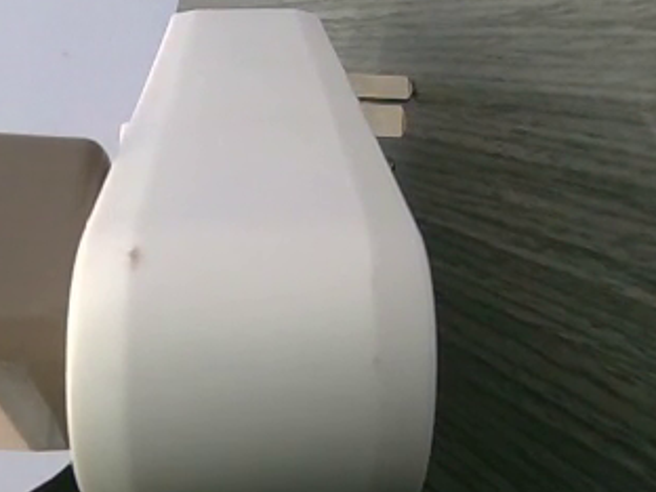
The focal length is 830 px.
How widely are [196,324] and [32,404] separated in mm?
30

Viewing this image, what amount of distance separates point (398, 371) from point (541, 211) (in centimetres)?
6.7

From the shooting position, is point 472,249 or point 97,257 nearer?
point 97,257

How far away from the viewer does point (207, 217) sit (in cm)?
7.8

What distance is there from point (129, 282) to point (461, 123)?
0.321ft

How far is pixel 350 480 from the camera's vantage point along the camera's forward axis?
7.6 cm

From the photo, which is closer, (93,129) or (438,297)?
(438,297)

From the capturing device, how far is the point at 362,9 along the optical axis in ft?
0.66

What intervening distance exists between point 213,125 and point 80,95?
0.33 metres

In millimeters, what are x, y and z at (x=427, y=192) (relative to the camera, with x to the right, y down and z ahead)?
(19, -10, 165)

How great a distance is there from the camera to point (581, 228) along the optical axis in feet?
0.41

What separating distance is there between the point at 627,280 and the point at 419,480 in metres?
0.05

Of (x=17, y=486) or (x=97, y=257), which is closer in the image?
(x=97, y=257)

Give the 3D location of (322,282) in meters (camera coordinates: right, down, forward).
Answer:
(-0.001, 0.003, 0.076)

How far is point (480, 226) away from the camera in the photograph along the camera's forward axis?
148mm

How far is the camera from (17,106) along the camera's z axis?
1.290 feet

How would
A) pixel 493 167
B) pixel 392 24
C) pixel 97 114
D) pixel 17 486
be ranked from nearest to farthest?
pixel 493 167, pixel 392 24, pixel 97 114, pixel 17 486

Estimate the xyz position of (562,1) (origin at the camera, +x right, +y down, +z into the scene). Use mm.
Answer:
(36, -38, 137)

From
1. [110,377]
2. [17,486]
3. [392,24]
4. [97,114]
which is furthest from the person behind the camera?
[17,486]

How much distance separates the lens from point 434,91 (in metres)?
0.17

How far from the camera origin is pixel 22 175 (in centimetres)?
8.6

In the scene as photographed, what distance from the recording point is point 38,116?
39.8cm

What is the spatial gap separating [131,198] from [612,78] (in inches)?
3.02
